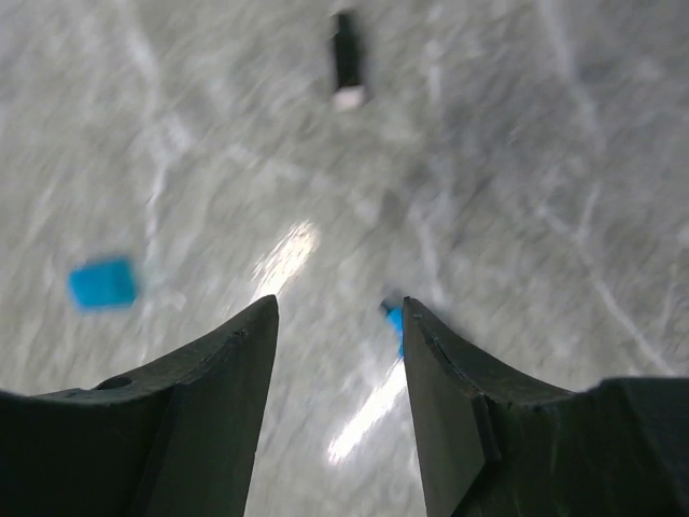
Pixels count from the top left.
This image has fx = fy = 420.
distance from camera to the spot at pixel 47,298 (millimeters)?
255
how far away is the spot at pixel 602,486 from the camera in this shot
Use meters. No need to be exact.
0.04
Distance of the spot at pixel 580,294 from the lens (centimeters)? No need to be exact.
20
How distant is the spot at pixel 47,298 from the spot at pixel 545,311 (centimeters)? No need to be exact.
28
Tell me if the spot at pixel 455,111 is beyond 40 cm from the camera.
No.
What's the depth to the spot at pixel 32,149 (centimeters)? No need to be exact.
23
